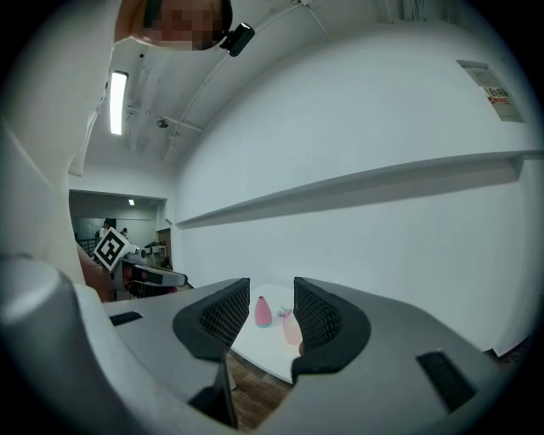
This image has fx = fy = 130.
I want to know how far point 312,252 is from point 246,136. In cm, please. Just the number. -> 125.0
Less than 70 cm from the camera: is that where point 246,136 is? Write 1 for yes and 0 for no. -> 0
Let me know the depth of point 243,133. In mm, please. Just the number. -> 1231
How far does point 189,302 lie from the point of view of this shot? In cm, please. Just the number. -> 5.9
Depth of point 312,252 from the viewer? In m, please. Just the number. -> 0.873
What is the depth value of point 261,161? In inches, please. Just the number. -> 40.5
